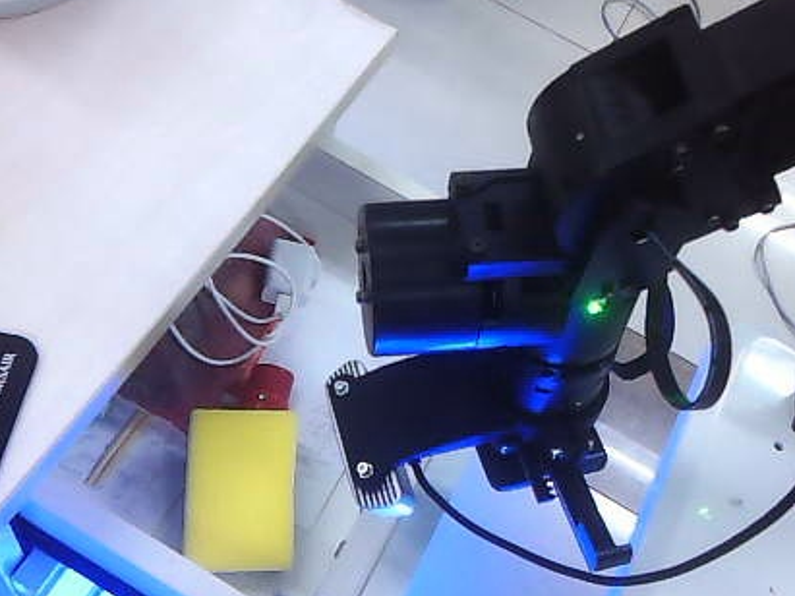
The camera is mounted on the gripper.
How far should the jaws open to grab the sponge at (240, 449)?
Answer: About 6.8 cm.
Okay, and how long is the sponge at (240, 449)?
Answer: Probably 10.0 cm.
